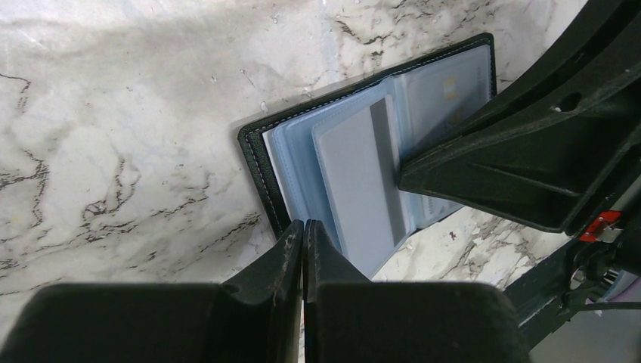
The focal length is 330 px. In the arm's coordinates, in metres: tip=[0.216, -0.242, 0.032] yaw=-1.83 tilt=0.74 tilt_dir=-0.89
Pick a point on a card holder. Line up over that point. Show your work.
Card holder: pixel (326, 149)
Going straight down, the gripper lands at: (291, 213)
Error right in the picture ≈ 0.011 m
Error up in the picture ≈ 0.034 m
Picture right, in the arm's axes = (cos(yaw), sin(yaw)) = (cos(-1.83), sin(-1.83)) = (-0.256, -0.967)
Picture up, in the arm's axes = (-sin(yaw), cos(yaw)) = (0.967, -0.256)
Move = error right × picture right + error up × picture up = 0.011 × (-0.256, -0.967) + 0.034 × (0.967, -0.256) = (0.030, -0.019) m
New position = tip + move = (0.216, -0.242) + (0.030, -0.019) = (0.246, -0.261) m
Distance to move = √(0.030² + (-0.019)²) = 0.036 m
Lined up to begin with (within 0.02 m)? 0.036 ≥ 0.02, so no
